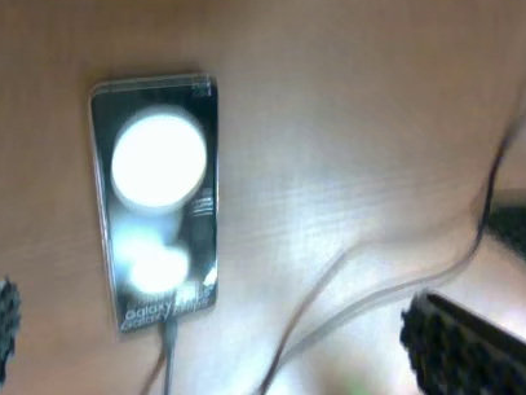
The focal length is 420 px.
1. Does dragging the phone leftward take it away from the middle of the image?
yes
2. With sorted(objs, key=lambda o: o.x), would the phone appear after or before a detection at the image's centre column?
before
